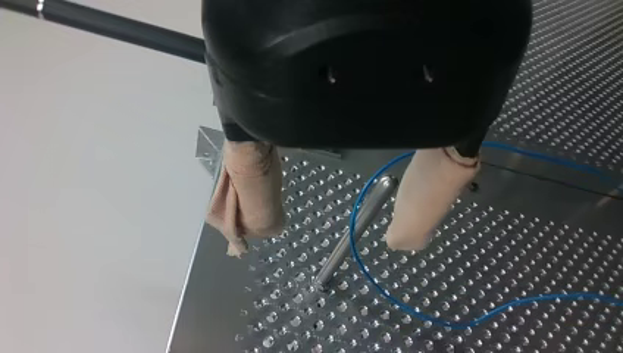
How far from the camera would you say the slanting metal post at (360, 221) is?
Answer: Close to 31.2 cm.
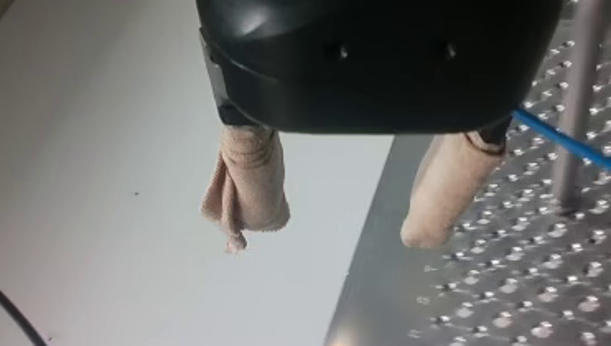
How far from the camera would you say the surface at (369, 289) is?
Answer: Close to 29.9 cm.
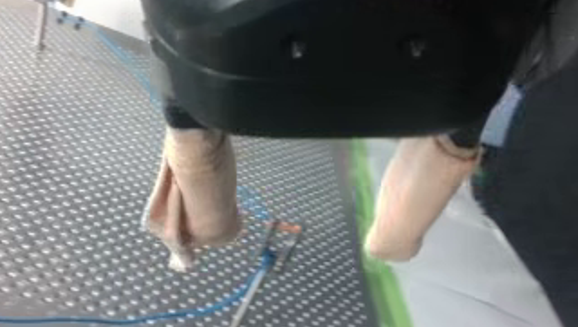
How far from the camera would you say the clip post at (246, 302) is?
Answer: Close to 55.2 cm.
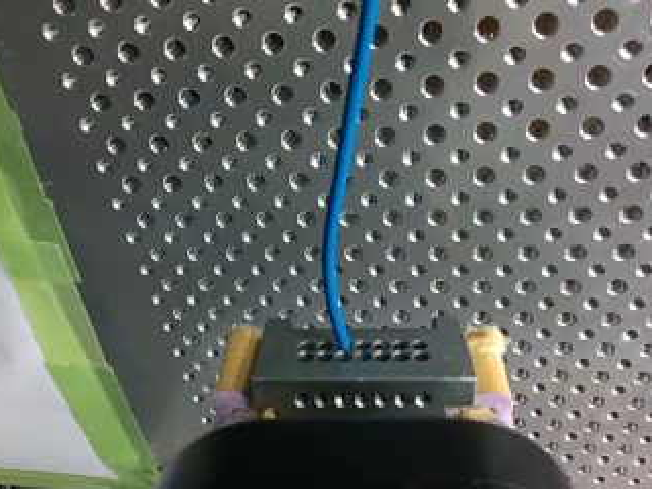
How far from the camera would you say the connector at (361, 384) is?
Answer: Close to 11.0 cm.
